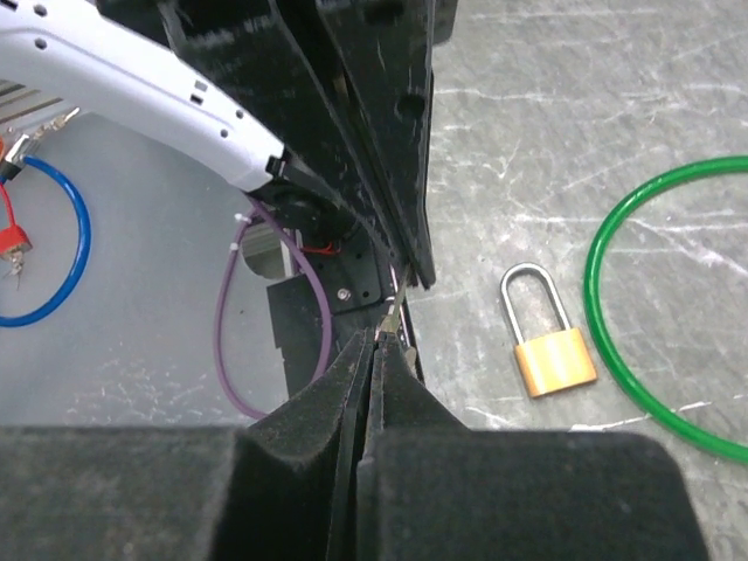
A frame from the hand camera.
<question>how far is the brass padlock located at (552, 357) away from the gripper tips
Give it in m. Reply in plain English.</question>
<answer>The brass padlock located at (552, 357) is located 0.302 m from the end effector's fingertips.</answer>
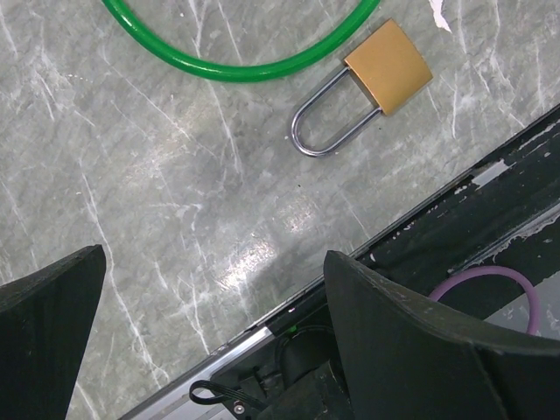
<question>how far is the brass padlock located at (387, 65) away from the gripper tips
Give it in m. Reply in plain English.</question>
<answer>The brass padlock located at (387, 65) is located 0.224 m from the end effector's fingertips.</answer>
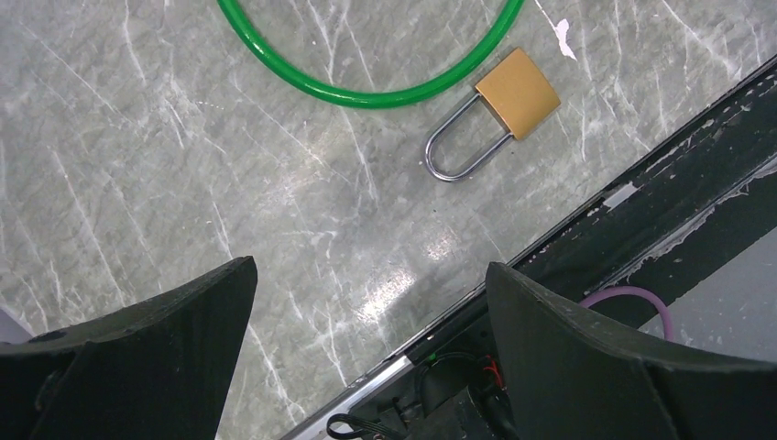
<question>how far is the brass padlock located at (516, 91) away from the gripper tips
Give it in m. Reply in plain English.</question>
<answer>The brass padlock located at (516, 91) is located 0.222 m from the end effector's fingertips.</answer>
